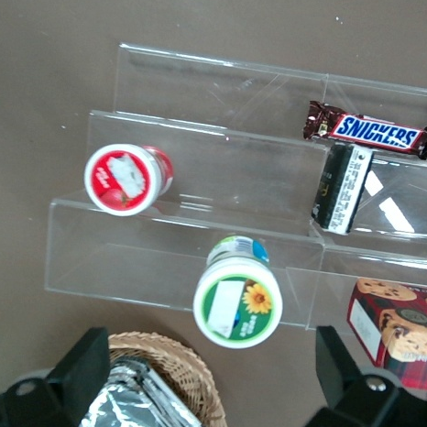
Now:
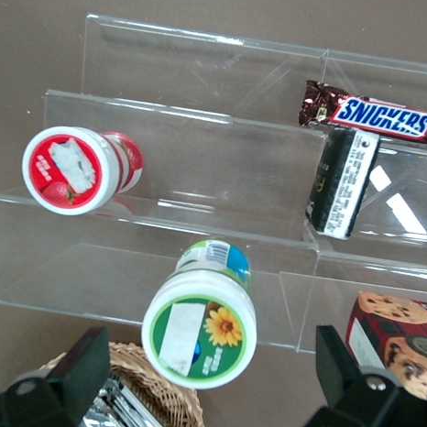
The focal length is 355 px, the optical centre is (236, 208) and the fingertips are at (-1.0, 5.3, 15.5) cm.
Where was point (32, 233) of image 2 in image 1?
[86, 231]
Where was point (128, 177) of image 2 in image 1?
[163, 184]
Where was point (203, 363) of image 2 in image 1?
[241, 327]
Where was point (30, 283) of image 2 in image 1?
[82, 274]
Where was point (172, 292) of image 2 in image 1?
[217, 273]
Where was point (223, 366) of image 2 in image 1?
[256, 329]
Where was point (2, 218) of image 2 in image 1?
[62, 219]
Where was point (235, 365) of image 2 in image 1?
[265, 329]
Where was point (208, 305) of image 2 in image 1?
[246, 282]
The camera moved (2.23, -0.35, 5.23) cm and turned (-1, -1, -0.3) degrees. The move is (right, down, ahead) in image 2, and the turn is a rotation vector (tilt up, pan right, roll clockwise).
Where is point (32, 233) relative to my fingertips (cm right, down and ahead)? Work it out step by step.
In image 1: (86, 231)
Lens distortion: small
With the camera's turn undone = (86, 231) rotated by (1, 1, 0.3) degrees = (93, 224)
Shift in x = 93 − 32 = 61 px
Pixels from centre = 93 − 236 = -143 px
Depth = (focal length × move right − pixels from centre × move ahead) ÷ shift = (355 × 2.23 − (-143) × 5.23) ÷ 61 = (791.65 − (-747.89)) ÷ 61 = 1539.54 ÷ 61 = 25.2 cm
Right of the camera = (x − centre x) × depth ÷ focal length = (32 − 236) × 25.2 ÷ 355 = -14.5 cm
Down from the camera = (y − centre y) × depth ÷ focal length = (233 − 208) × 25.2 ÷ 355 = 1.8 cm
Offset = (right, down, depth) − fingertips = (-14.5, 1.8, 25.2) − (-1.0, 5.3, 15.5) = (-13.5, -3.5, 9.7) cm
Between the fingers? no
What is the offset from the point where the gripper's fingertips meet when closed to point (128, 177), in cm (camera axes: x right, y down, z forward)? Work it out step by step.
In image 1: (163, 184)
Lens distortion: small
With the camera's turn undone = (163, 184) rotated by (1, 1, 0.3) degrees = (169, 177)
Shift in x = 169 − 128 = 41 px
Pixels from centre = 169 − 236 = -67 px
Depth = (focal length × move right − pixels from centre × move ahead) ÷ shift = (355 × 2.23 − (-67) × 5.23) ÷ 41 = (791.65 − (-350.41)) ÷ 41 = 1142.06 ÷ 41 = 27.9 cm
Right of the camera = (x − centre x) × depth ÷ focal length = (128 − 236) × 27.9 ÷ 355 = -8.5 cm
Down from the camera = (y − centre y) × depth ÷ focal length = (177 − 208) × 27.9 ÷ 355 = -2.4 cm
Offset = (right, down, depth) − fingertips = (-8.5, -2.4, 27.9) − (-1.0, 5.3, 15.5) = (-7.5, -7.7, 12.4) cm
Between the fingers? no
